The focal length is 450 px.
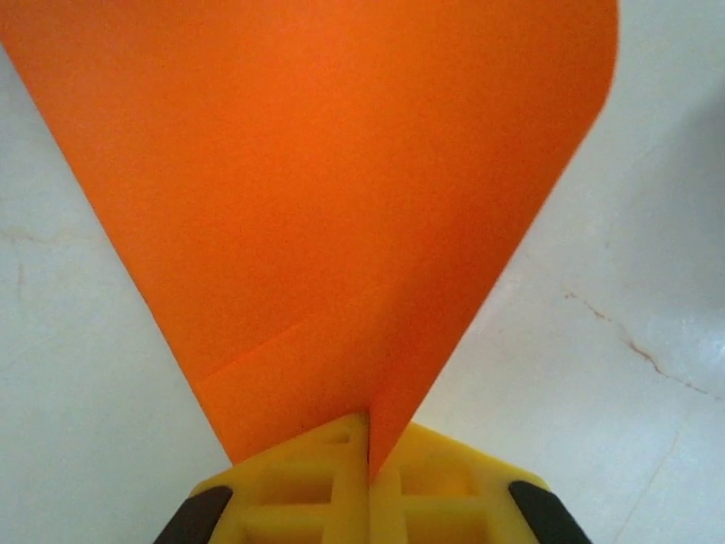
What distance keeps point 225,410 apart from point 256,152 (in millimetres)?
50

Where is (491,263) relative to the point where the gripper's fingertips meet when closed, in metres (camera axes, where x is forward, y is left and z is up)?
(0.009, -0.028, 0.037)

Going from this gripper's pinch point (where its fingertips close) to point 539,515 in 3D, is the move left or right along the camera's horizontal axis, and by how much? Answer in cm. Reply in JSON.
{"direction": "right", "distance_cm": 2.1}

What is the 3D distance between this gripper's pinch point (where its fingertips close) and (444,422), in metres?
0.019

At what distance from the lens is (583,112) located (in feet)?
0.353

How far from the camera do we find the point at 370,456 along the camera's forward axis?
7.2cm

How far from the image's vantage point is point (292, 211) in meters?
0.087

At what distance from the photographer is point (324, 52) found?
8.8 cm

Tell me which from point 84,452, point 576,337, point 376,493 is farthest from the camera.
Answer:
point 576,337

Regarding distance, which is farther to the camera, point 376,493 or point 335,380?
point 335,380

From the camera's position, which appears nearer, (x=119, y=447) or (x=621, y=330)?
(x=119, y=447)

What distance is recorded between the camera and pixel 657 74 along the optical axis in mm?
114

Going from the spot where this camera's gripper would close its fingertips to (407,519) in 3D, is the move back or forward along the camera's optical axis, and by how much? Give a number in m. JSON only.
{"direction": "back", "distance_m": 0.037}

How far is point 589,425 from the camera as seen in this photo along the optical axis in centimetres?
11.3

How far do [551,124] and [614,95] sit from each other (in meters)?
0.022

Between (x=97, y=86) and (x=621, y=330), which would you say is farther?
(x=621, y=330)

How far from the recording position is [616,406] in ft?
0.378

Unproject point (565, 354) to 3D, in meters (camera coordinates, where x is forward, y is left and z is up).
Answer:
(0.110, -0.050, -0.021)

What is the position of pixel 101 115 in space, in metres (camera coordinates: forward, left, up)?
(0.076, 0.045, 0.027)

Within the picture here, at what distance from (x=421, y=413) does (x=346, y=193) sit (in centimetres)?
5.1

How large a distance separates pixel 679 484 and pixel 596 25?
0.124 m

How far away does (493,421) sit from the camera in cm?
10.5

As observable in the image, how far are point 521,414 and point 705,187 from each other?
0.080m

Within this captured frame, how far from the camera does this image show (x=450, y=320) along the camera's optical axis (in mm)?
100

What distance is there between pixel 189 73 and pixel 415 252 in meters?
0.055

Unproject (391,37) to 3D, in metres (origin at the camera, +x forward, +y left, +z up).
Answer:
(0.092, -0.006, 0.048)

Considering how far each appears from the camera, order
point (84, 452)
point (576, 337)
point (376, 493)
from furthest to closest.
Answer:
point (576, 337), point (84, 452), point (376, 493)
